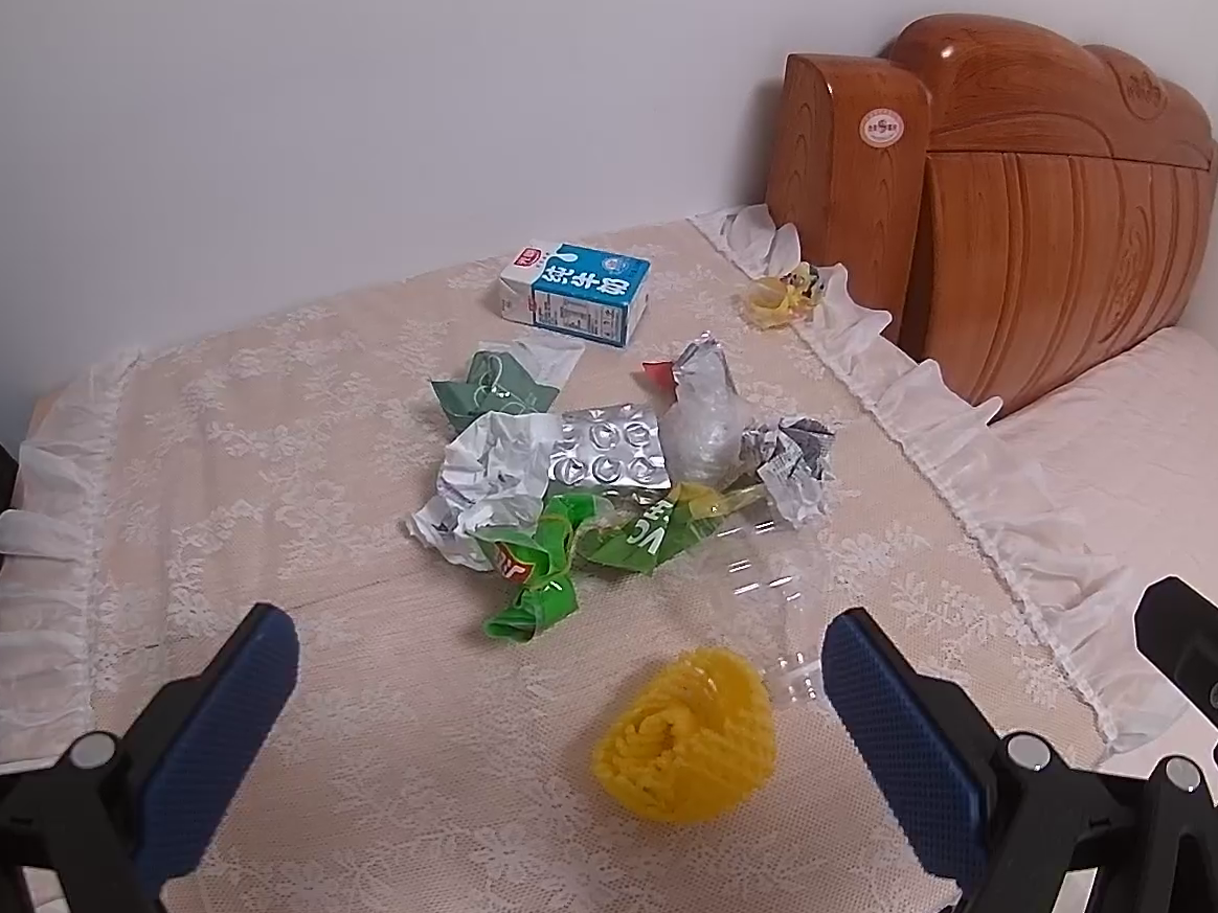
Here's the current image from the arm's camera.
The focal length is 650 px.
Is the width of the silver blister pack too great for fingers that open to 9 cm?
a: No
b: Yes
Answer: a: No
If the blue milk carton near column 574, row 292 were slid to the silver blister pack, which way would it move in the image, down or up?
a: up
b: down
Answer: b: down
